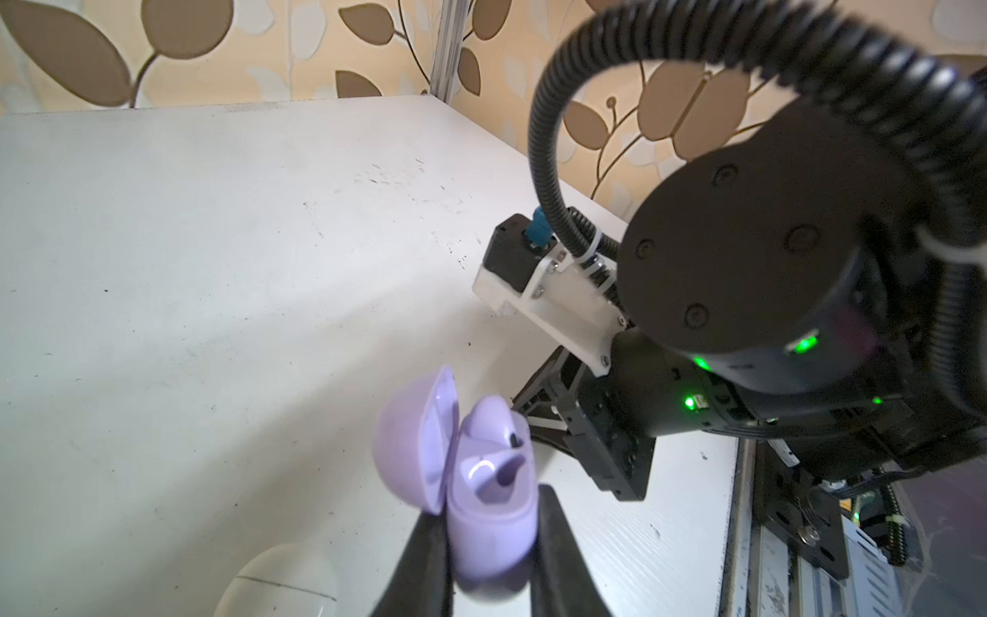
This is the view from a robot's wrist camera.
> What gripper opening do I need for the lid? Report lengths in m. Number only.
0.019
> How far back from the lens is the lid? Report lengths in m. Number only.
0.077
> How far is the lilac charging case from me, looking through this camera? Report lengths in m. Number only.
0.070
